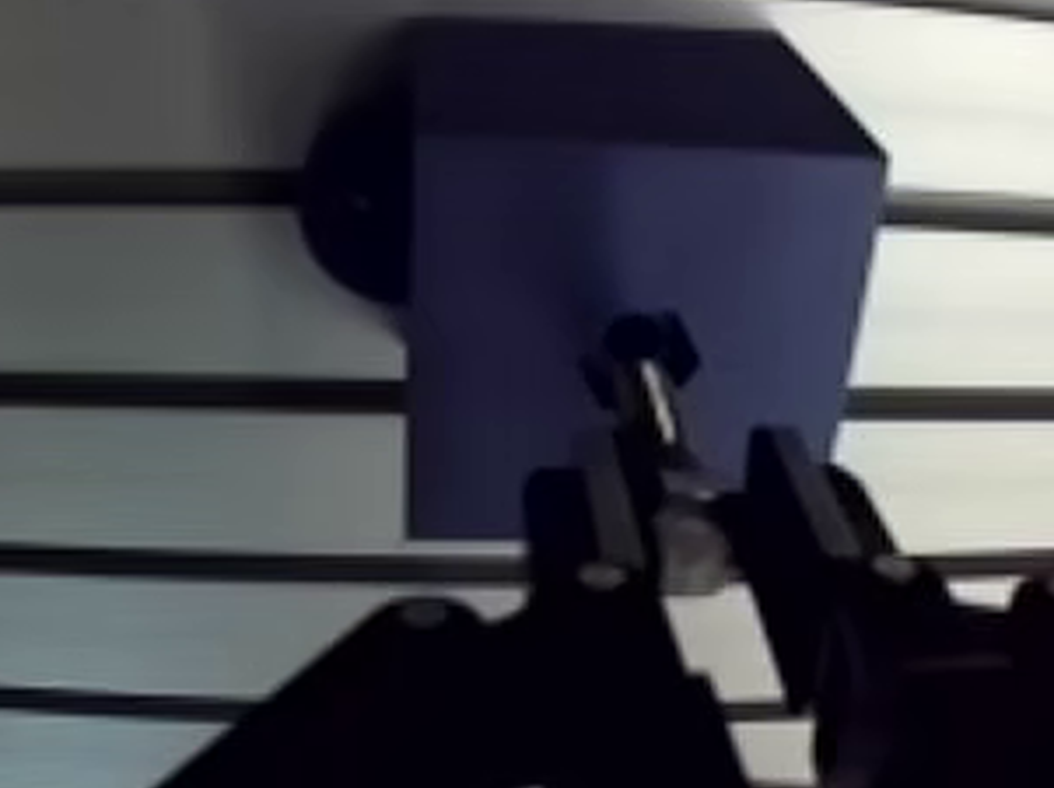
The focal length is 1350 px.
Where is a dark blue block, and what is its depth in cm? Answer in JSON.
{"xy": [642, 159], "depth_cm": 20.1}
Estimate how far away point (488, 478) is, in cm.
22.7
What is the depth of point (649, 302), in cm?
21.3
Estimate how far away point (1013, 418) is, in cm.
31.1
